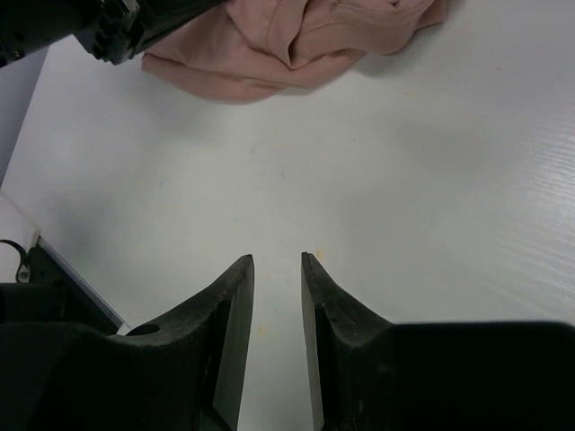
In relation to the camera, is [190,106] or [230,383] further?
[190,106]

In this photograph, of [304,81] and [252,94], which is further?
[252,94]

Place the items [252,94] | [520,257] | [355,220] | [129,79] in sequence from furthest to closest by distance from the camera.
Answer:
[129,79], [252,94], [355,220], [520,257]

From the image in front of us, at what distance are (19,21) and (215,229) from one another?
0.171 m

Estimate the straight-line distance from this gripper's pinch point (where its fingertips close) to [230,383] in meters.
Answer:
0.061

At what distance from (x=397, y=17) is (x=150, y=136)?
25.2 centimetres

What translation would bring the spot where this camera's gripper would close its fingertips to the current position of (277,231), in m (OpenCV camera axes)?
(-0.003, -0.010, 0.105)

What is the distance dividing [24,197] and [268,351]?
42.7cm

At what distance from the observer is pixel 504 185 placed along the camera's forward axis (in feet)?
0.607

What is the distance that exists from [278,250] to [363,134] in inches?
3.85

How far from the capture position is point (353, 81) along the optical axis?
9.47 inches

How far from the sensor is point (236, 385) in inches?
4.17

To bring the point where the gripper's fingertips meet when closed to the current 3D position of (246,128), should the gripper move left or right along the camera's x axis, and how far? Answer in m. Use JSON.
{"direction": "left", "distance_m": 0.029}

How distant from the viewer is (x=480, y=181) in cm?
19.1

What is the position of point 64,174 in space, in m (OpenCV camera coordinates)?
(-0.272, -0.053, 0.425)

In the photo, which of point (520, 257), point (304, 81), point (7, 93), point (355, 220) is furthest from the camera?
point (7, 93)

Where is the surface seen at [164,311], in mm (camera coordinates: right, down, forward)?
(-106, 79, 302)

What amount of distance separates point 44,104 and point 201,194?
34.6cm

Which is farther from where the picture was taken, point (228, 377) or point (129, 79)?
point (129, 79)

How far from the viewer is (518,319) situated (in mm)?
173

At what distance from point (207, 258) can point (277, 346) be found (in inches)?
3.60

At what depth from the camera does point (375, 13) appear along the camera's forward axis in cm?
19.5

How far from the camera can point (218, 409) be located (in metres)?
0.080

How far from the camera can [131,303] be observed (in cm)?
32.6

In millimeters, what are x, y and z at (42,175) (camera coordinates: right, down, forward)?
(-318, -55, 453)

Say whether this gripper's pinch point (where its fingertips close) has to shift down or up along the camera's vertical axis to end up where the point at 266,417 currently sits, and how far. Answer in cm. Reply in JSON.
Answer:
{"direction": "down", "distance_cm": 11.5}

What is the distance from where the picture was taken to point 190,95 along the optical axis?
326mm
